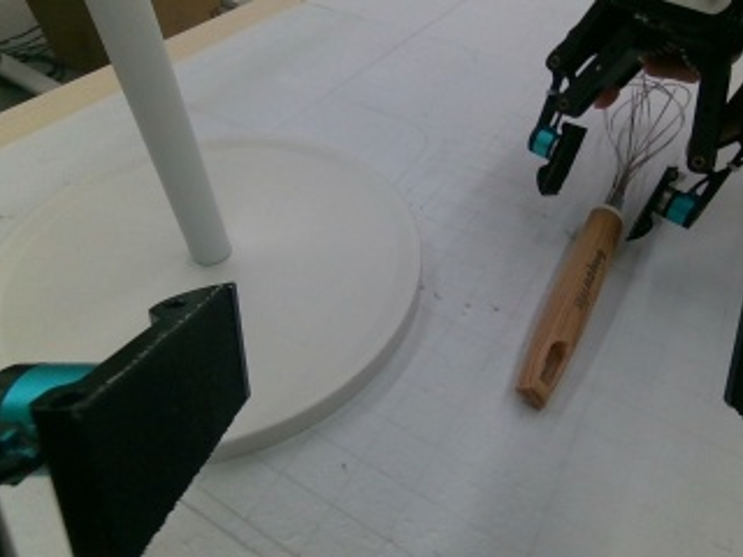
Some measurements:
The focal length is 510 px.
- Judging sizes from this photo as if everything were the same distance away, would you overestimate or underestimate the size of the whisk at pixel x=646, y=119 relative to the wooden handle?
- Underestimate
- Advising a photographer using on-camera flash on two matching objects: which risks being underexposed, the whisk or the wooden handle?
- The whisk
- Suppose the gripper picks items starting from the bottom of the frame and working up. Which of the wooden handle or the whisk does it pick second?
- The whisk
